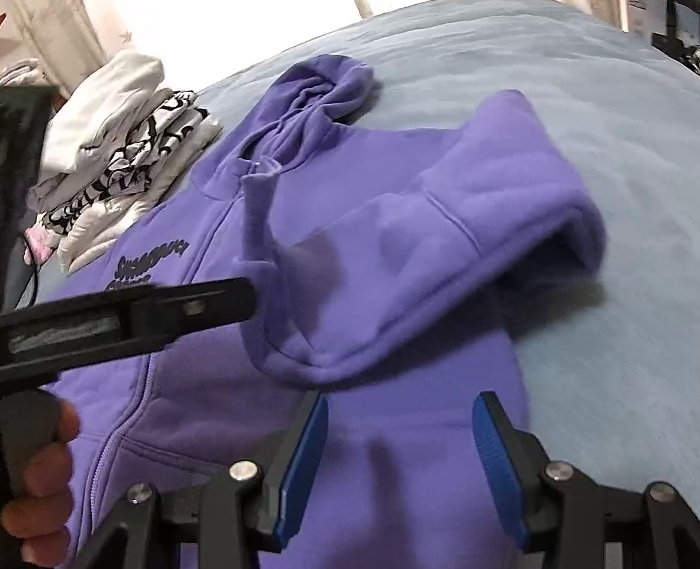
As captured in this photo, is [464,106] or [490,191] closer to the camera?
[490,191]

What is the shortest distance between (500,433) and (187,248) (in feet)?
1.137

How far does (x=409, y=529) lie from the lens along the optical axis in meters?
0.121

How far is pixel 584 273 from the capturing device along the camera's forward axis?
14.9cm

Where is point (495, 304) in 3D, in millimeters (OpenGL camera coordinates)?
(73, -10, -176)

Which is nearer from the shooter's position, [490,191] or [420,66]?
[490,191]

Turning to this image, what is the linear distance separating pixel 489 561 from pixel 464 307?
12.3cm

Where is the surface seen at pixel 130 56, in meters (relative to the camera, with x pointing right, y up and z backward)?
(-0.407, 0.405, -0.472)

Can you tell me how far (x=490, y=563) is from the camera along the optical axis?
10.0 centimetres

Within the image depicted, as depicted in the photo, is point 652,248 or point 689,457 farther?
point 652,248

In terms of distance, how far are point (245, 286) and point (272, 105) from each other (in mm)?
453

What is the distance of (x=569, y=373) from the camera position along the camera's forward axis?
142 millimetres

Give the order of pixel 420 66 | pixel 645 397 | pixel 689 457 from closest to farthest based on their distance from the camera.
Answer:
1. pixel 689 457
2. pixel 645 397
3. pixel 420 66

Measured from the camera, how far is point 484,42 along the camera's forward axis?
47.5 centimetres

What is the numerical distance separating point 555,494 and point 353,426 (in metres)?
0.114

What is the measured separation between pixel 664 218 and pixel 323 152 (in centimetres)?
32.7

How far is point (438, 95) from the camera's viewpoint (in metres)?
0.390

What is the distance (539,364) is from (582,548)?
0.391 ft

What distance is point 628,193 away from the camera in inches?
7.64

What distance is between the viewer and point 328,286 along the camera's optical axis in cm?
19.4

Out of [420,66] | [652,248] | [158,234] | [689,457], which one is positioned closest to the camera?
[689,457]

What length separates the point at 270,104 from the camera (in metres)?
0.505

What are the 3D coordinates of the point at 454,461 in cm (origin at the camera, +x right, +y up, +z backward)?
(4.1, -7.3, -13.3)
